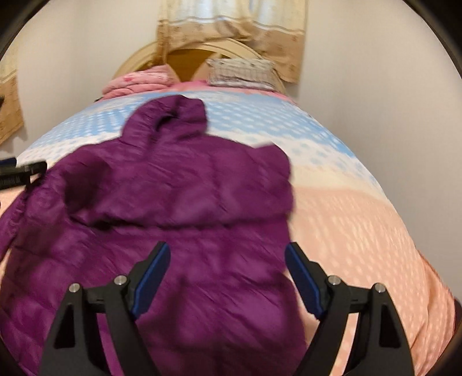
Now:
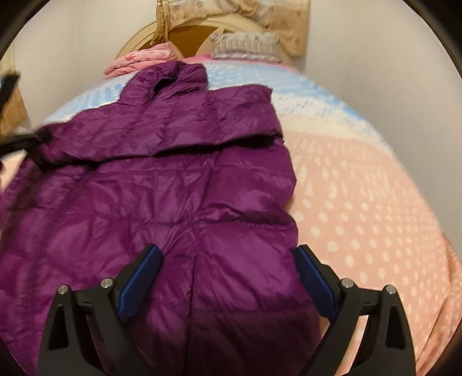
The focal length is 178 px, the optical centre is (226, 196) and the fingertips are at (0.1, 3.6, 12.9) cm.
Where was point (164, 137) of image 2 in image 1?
[170, 204]
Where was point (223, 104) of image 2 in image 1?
[229, 167]
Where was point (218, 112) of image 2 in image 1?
[227, 178]
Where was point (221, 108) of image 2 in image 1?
[229, 172]
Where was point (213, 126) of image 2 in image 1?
[219, 197]
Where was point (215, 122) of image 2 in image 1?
[221, 191]
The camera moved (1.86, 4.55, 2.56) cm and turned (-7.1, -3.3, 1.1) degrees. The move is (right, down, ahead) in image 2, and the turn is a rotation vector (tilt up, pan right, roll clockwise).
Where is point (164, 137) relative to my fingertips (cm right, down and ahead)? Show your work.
Match in image 1: (170, 204)
Lens distortion: too large to triangulate
Estimated depth ≈ 16.7 cm
Right of the camera ≈ -6.3 cm
Down from the camera ≈ -6.1 cm
Offset = (right, down, depth) − fingertips = (-6.3, -6.1, 16.7) − (0.1, 3.6, 12.9) = (-6.4, -9.7, 3.8) cm
Is that point where the fingertips would close? no
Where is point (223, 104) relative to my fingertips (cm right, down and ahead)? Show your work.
Match in image 1: (229, 167)
Lens distortion: too large to triangulate
Estimated depth ≈ 20.0 cm
Right of the camera ≈ -0.3 cm
Down from the camera ≈ -11.4 cm
Offset = (right, down, depth) − fingertips = (-0.3, -11.4, 20.0) − (0.1, 3.6, 12.9) = (-0.4, -15.0, 7.1) cm
Is that point where the fingertips would close? no
